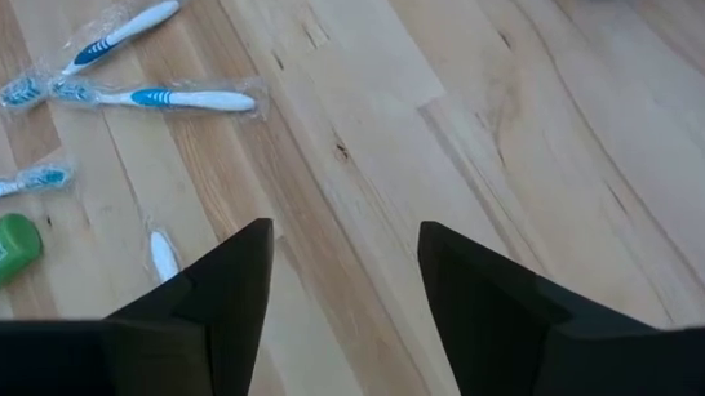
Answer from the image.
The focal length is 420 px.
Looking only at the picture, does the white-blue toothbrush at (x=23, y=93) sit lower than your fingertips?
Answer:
no
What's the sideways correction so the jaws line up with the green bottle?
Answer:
left by 22.6 centimeters
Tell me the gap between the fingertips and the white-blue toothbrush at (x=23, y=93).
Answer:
32.3 centimeters
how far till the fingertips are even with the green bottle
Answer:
15.9 centimeters
